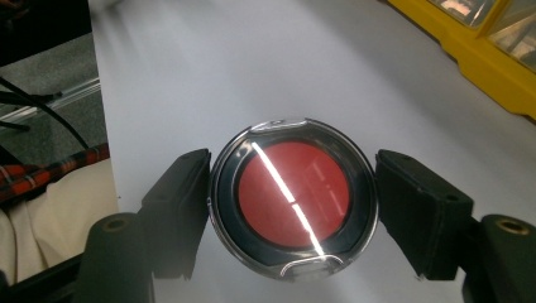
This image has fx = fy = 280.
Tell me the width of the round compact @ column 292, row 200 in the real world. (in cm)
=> 5.8 centimetres.
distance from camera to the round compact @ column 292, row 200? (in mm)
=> 94 millimetres.
